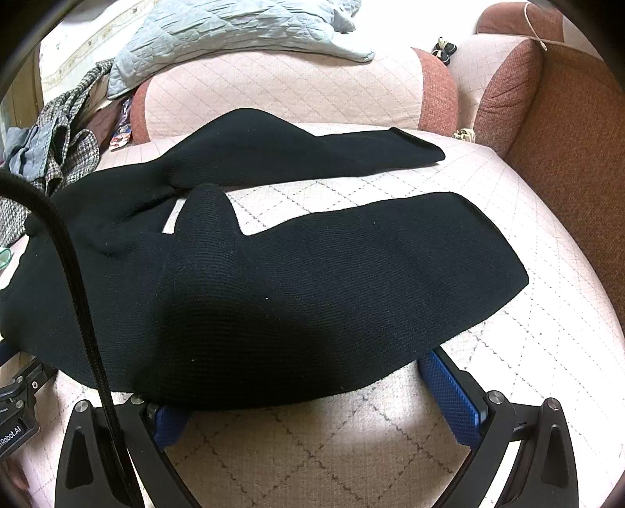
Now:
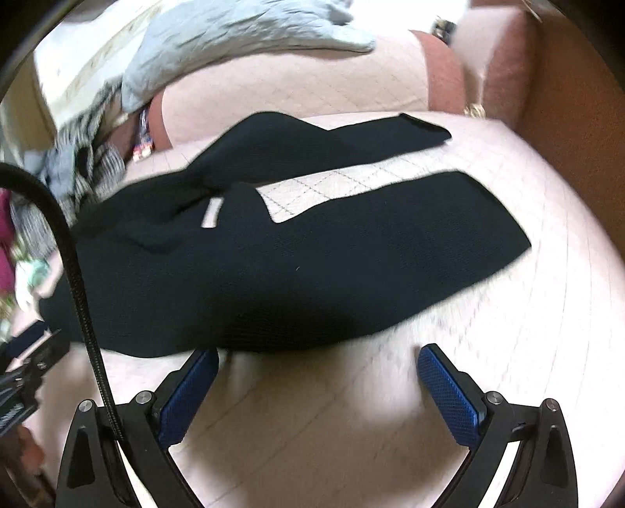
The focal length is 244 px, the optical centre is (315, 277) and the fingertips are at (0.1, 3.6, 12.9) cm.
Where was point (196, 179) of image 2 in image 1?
[162, 176]
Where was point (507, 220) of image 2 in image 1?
[506, 250]
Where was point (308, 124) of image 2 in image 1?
[294, 128]
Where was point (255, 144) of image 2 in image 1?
[232, 142]
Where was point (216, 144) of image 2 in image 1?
[189, 139]
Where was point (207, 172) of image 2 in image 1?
[176, 169]
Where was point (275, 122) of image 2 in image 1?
[257, 123]
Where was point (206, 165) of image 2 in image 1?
[175, 160]
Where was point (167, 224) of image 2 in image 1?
[123, 224]
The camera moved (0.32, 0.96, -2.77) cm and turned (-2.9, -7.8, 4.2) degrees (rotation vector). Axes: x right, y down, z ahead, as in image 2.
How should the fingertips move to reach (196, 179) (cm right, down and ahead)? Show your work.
In image 1: (162, 176)
Lens distortion: too large to triangulate
Depth by eye ≈ 21.9 cm
Right of the camera ≈ -12.5 cm
Down from the camera ≈ -10.2 cm
From the fingertips = (right, down, depth) - fingertips = (-12.5, -10.2, 21.9) - (0.1, 3.6, 12.9) = (-12.6, -13.8, 9.0) cm
If I closed now, would that point be between the fingertips? no
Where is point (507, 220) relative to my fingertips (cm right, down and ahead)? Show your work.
In image 1: (506, 250)
Lens distortion: noticeable, but triangulation still works here
Corrected for the turn = (506, 250) rotated by (2.9, 7.8, -4.2) degrees = (565, 216)
Shift in x = 565 - 507 = 58 px
Pixels from centre = 565 - 315 = 250 px
Depth = (focal length × move right - pixels from centre × move ahead) / shift = (244 × 0.32 - 250 × (-2.77)) / 58 = (78.08 - (-692.5)) / 58 = 770.58 / 58 = 13.3 cm
Right of the camera ≈ 13.9 cm
Down from the camera ≈ -4.2 cm
From the fingertips = (right, down, depth) - fingertips = (13.9, -4.2, 13.3) - (0.1, 3.6, 12.9) = (13.8, -7.8, 0.4) cm
If I closed now, would that point be between the fingertips? no
